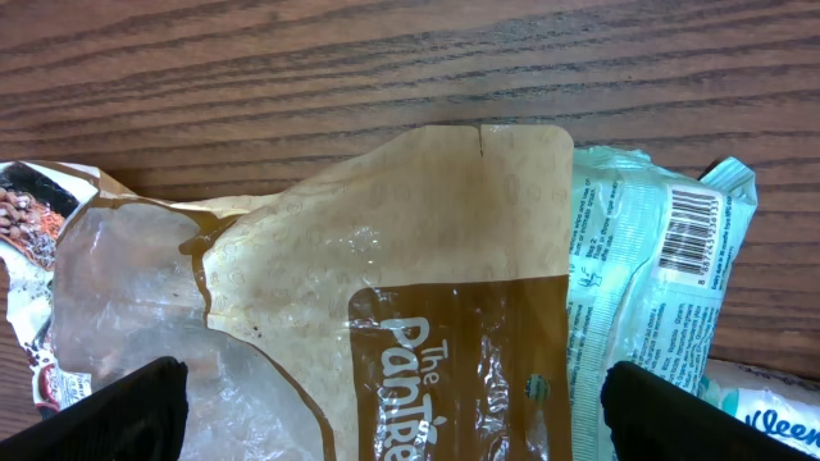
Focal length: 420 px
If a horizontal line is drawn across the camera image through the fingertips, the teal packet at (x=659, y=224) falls above it.
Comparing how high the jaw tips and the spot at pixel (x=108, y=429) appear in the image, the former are higher.
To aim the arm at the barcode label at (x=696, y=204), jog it 8 centimetres to the right and 3 centimetres up.
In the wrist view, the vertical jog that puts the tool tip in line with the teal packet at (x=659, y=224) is 2 centimetres up.
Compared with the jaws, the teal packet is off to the right.
